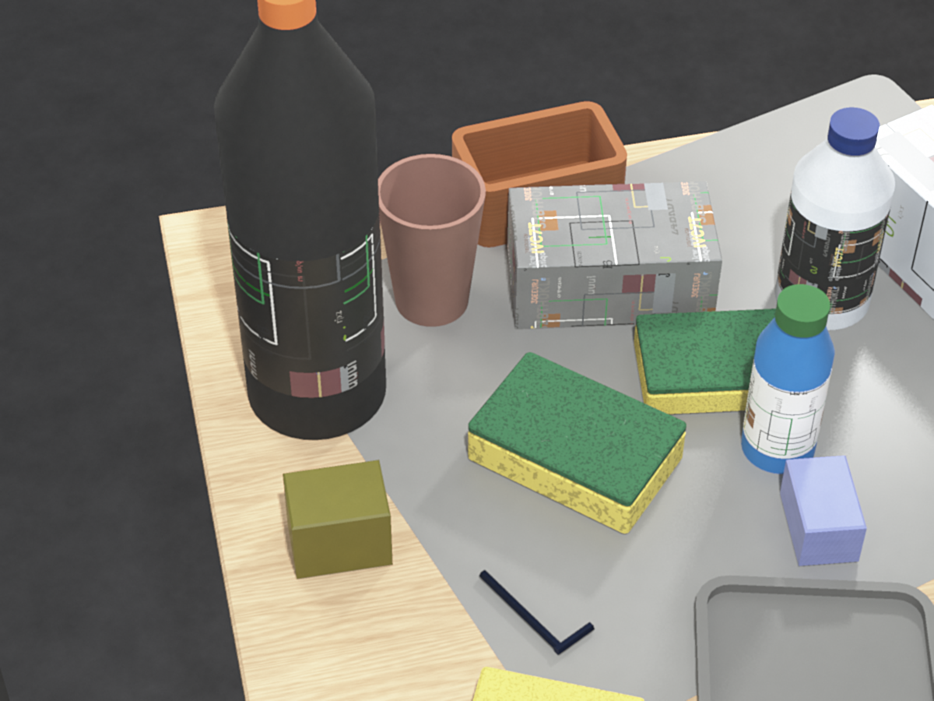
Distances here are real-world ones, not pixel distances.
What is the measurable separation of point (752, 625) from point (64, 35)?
1899mm

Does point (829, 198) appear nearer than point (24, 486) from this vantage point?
Yes

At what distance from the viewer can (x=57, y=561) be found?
2.174 meters

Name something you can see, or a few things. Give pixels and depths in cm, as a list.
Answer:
- box [611, 253]: 126.9 cm
- block [823, 510]: 115.8 cm

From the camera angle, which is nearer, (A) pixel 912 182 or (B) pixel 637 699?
(B) pixel 637 699

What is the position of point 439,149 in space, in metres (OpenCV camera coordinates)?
(-0.036, -0.264, 2.632)

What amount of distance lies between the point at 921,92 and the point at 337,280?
68.62 inches

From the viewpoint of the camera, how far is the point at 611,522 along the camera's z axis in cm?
118.6

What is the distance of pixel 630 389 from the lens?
1267 millimetres

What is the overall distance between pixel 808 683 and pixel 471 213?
350 millimetres

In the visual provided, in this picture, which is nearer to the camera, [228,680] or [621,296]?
[621,296]

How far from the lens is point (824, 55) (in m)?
2.766

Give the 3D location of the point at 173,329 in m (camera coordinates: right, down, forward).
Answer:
(-0.353, -0.025, 2.409)

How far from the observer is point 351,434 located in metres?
1.241

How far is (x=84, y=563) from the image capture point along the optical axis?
7.125ft

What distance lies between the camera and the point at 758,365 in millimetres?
1172

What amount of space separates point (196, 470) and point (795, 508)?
3.938 feet

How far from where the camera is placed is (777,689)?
3.647ft
